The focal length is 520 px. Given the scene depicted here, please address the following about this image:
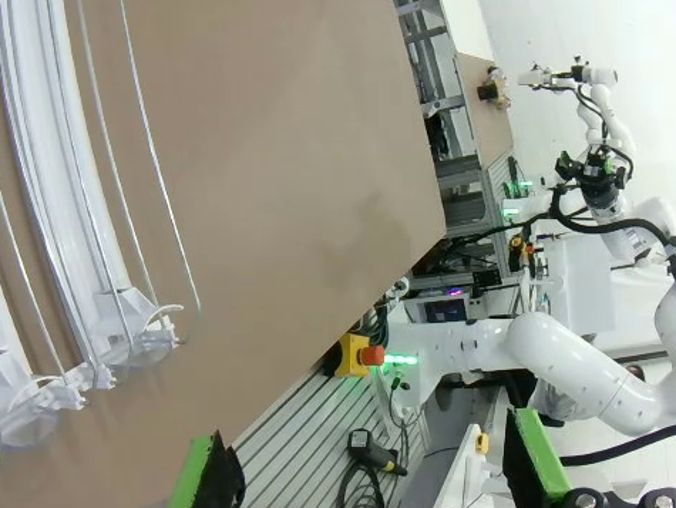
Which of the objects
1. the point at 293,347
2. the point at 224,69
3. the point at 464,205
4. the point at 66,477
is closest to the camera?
the point at 66,477

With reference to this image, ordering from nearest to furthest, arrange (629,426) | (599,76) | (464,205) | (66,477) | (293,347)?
(66,477) → (293,347) → (629,426) → (599,76) → (464,205)

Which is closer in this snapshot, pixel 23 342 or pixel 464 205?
pixel 23 342

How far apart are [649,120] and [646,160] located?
307 millimetres

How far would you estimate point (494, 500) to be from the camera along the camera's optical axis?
1.172 meters

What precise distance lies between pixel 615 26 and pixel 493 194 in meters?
2.046

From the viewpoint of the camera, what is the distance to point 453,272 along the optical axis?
2.923 m

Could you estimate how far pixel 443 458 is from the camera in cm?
129.3

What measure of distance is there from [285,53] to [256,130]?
5.98 inches

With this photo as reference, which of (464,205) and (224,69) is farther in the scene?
(464,205)

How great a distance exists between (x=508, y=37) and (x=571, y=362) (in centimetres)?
342.1

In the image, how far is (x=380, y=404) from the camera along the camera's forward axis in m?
1.089

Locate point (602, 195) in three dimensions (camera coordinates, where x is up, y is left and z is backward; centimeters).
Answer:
(12.4, -54.6, -97.1)

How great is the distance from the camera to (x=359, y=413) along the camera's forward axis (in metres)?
1.007

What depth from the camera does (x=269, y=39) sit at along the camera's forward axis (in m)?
0.650

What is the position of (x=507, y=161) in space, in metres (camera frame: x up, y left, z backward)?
(0.562, -1.017, -2.974)

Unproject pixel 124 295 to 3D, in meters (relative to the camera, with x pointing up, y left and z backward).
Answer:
(-0.029, 0.157, -0.359)

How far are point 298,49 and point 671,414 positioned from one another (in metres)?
0.895

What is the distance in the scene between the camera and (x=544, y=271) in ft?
9.185

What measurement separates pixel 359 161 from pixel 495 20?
3.464 metres

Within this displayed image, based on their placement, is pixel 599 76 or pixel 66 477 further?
pixel 599 76

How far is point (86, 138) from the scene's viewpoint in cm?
38.8

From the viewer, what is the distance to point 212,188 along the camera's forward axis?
1.732 ft
